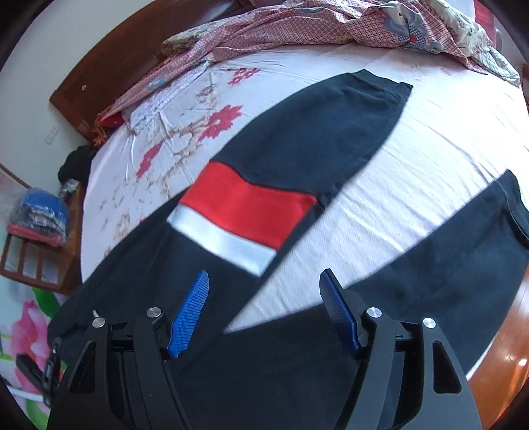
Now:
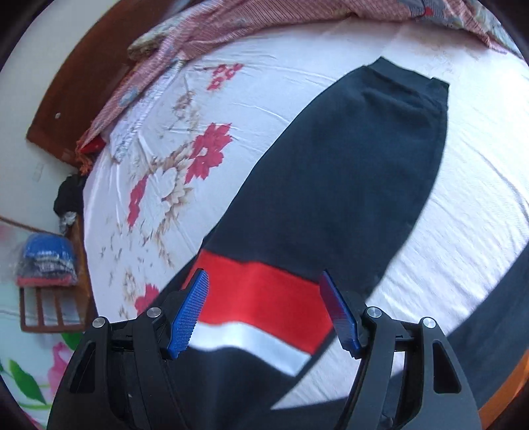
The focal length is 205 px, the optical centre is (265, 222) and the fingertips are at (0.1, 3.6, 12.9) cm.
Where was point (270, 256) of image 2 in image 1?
[253, 177]
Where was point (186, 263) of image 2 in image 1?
[181, 191]
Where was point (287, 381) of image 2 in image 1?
[251, 282]
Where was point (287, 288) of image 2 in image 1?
[264, 198]
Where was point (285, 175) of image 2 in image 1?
[275, 129]
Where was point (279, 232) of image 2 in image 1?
[263, 162]
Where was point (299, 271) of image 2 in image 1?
[275, 185]
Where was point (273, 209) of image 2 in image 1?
[262, 147]
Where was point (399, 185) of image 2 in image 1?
[358, 139]
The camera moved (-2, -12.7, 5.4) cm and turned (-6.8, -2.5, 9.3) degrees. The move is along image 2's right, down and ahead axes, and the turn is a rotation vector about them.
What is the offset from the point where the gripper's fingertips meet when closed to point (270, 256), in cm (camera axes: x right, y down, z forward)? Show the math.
In image 1: (253, 177)
Lens distortion: small
With the camera's turn undone = (253, 177) rotated by (6.8, 2.5, -9.3) degrees = (252, 153)
Disparity in y = 153 − 256 = -103 px
Pixels from centre = 153 − 222 = -69 px
Depth = (focal length × move down − pixels from centre × move ahead) ÷ disparity = (205 × (-12.7) − (-69) × 5.4) ÷ (-103) = (-2603.5 − (-372.6)) ÷ (-103) = -2230.9 ÷ (-103) = 21.7 cm
Right of the camera = (x − centre x) × depth ÷ focal length = (270 − 265) × 21.7 ÷ 205 = 0.5 cm
Down from the camera = (y − centre y) × depth ÷ focal length = (256 − 222) × 21.7 ÷ 205 = 3.6 cm
Offset = (right, down, depth) − fingertips = (0.5, 3.6, 21.7) − (0.1, 3.6, 12.9) = (0.4, 0.0, 8.8) cm
Between the fingers? no
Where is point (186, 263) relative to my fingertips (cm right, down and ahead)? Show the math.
In image 1: (181, 191)
Lens distortion: small
With the camera's turn undone = (181, 191) rotated by (6.8, 2.5, -9.3) degrees = (184, 180)
Disparity in y = 180 − 263 = -83 px
Pixels from centre = 180 − 222 = -42 px
Depth = (focal length × move down − pixels from centre × move ahead) ÷ disparity = (205 × (-12.7) − (-42) × 5.4) ÷ (-83) = (-2603.5 − (-226.8)) ÷ (-83) = -2376.7 ÷ (-83) = 28.6 cm
Right of the camera ≈ -11.7 cm
Down from the camera ≈ 6.1 cm
Offset = (right, down, depth) − fingertips = (-11.7, 6.1, 28.6) − (0.1, 3.6, 12.9) = (-11.8, 2.5, 15.7) cm
Between the fingers? no
